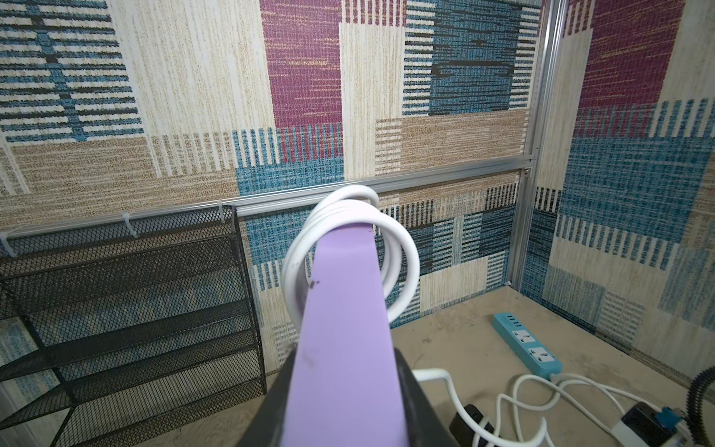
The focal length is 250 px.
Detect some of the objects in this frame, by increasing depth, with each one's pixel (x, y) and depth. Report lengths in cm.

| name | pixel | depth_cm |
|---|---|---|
| black mesh shelf | [49, 357] | 37.8 |
| black mesh shelf | [224, 218] | 41.0 |
| blue power strip | [540, 361] | 51.9 |

